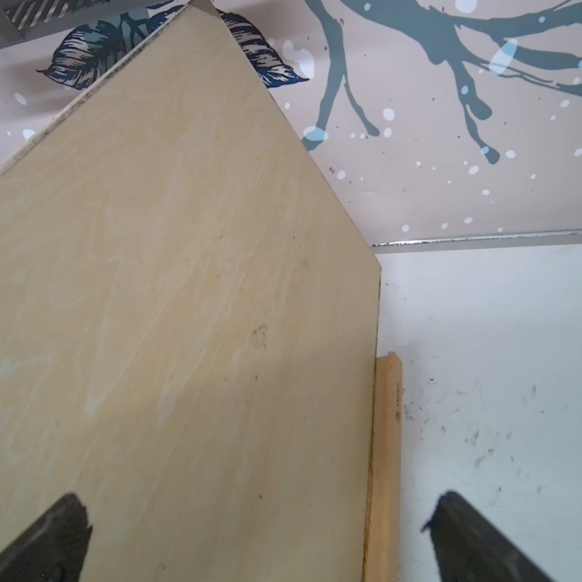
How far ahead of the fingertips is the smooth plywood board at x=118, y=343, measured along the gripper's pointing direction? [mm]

Roughly 72 mm.

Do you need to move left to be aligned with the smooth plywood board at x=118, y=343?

Yes

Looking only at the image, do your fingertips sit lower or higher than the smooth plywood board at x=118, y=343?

Lower.

